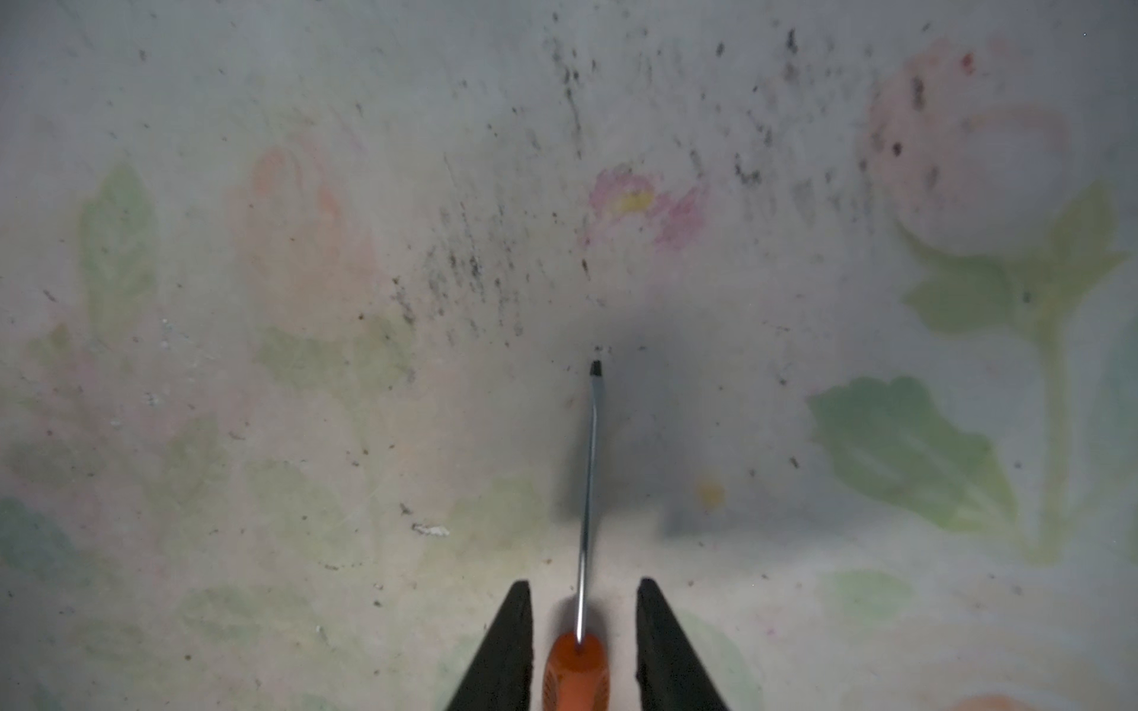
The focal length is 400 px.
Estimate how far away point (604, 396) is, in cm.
10.4
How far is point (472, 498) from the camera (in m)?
0.12
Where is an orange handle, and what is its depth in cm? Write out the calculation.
Pixel: (575, 687)
Edge pixels: (544, 671), (608, 671)
Apparent size = 608 - 544 = 64 px
Actual size ≈ 1.7 cm
Distance from the camera = focal length × actual size / apparent size = 400 × 1.7 / 64 = 10.6 cm
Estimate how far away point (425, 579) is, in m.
0.12
